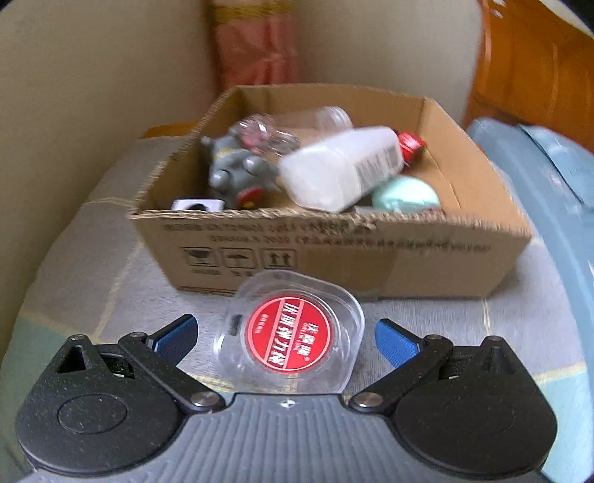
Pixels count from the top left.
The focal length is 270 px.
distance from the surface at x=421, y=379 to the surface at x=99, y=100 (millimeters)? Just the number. 511
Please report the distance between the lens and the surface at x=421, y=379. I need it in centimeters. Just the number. 6.4
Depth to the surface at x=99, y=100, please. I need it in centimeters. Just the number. 31.8
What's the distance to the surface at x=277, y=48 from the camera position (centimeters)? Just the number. 62.9
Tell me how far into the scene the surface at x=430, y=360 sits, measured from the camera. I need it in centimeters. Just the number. 7.1
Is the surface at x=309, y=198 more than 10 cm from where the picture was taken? Yes
